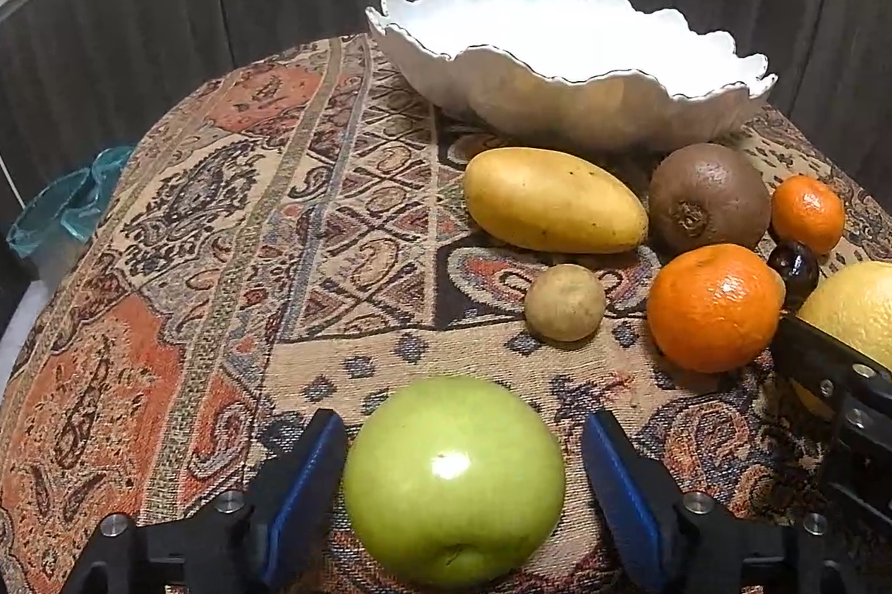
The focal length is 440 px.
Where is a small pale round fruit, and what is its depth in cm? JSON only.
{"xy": [564, 305], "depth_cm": 13.3}
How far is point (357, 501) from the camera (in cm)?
7.6
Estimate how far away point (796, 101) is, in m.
0.396
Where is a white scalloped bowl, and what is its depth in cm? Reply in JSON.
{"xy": [654, 82], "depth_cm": 15.2}
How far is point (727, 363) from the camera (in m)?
0.116
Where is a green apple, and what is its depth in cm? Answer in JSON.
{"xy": [454, 467], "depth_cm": 7.4}
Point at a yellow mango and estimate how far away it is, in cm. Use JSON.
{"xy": [537, 199], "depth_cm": 15.5}
